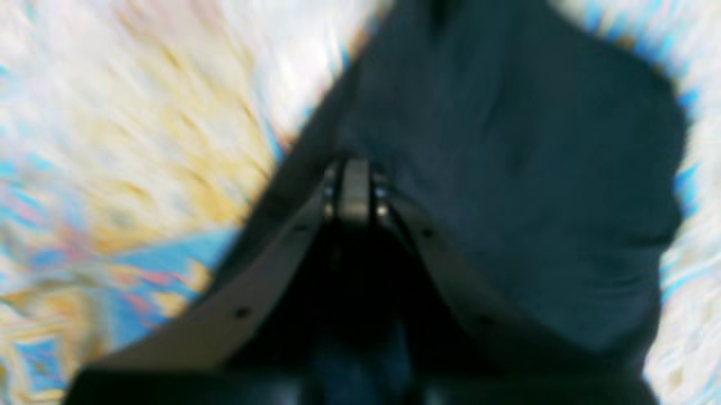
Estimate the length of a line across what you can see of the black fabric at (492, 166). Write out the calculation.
Actual size ≈ 19.7 cm
Edges: (304, 129), (675, 202)
Apparent size = √((675 - 304)² + (202 - 129)²) = 378 px
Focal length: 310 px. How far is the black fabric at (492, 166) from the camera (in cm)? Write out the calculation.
Distance = focal length · actual size / apparent size = 310 · 19.7 / 378 = 16.2 cm
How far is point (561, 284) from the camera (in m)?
0.155
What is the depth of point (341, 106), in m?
0.146
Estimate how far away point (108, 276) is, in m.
0.150
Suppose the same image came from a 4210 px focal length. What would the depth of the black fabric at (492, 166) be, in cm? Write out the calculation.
Distance = focal length · actual size / apparent size = 4210 · 19.7 / 378 = 219.4 cm
